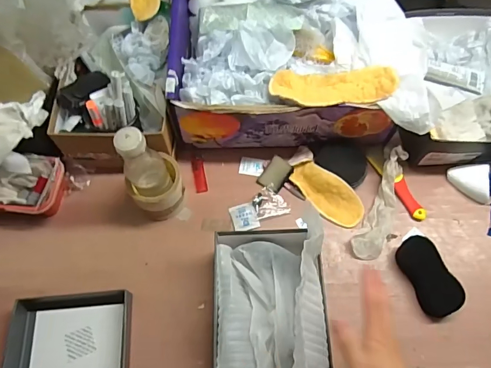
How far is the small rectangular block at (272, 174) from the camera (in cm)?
72.2
